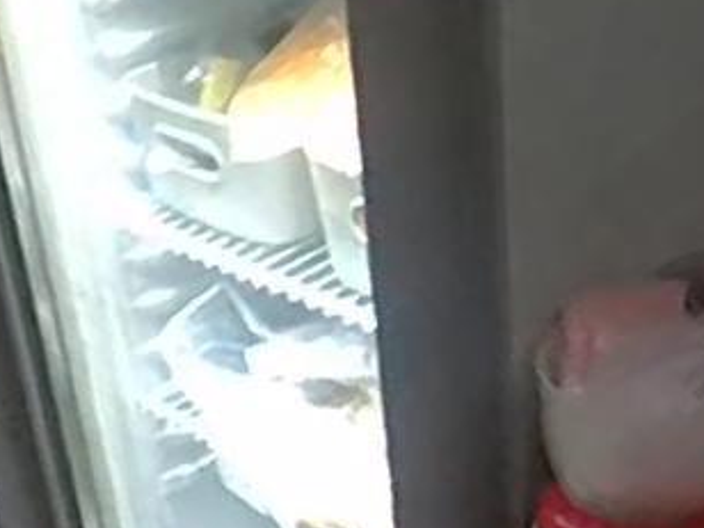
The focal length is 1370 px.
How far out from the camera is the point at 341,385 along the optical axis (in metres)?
1.041

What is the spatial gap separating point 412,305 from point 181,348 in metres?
0.355

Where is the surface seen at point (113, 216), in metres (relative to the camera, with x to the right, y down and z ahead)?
(-0.214, -0.043, 1.229)

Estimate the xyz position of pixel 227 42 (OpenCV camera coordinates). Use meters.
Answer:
(-0.106, -0.189, 1.169)

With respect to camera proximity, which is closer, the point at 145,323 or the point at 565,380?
the point at 565,380

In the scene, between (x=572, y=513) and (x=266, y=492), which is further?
(x=266, y=492)

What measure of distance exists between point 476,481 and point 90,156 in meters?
0.494

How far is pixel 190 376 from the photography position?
1.134m

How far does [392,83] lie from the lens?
29.74 inches

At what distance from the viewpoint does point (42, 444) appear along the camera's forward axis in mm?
1283

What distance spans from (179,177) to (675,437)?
53.8 cm

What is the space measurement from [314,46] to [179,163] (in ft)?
0.584

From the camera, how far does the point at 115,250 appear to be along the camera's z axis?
123.7 cm

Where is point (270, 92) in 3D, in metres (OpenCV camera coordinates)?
(-0.062, -0.131, 1.049)

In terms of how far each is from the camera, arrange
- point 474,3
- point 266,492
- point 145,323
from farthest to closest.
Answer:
point 145,323 → point 266,492 → point 474,3

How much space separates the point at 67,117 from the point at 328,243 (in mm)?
282

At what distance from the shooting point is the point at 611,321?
811 mm

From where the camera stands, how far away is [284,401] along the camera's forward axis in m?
1.066

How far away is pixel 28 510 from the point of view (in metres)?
1.371

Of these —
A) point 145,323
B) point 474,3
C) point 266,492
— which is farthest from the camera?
point 145,323

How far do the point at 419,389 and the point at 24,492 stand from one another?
640 mm

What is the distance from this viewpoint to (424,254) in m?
0.812

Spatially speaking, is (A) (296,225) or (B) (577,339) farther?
(A) (296,225)
